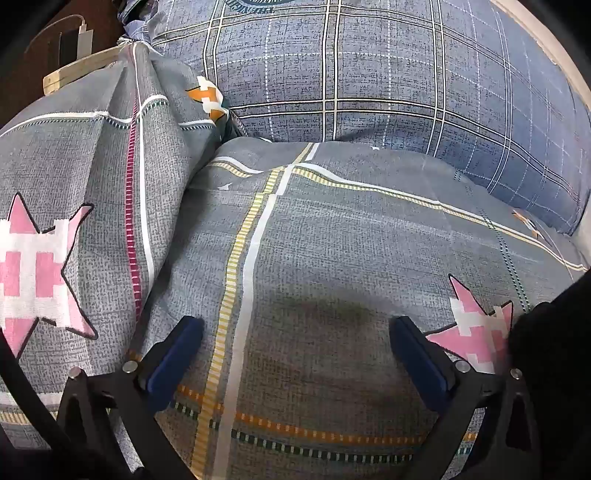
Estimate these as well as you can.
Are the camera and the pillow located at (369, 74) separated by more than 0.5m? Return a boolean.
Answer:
False
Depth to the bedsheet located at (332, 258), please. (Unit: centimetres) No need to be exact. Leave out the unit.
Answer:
16
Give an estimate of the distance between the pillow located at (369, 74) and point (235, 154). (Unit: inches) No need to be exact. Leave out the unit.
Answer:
9
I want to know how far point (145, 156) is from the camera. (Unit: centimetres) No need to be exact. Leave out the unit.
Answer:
15
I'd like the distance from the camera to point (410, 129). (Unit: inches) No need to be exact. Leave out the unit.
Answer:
11
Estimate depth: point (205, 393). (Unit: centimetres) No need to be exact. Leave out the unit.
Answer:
10
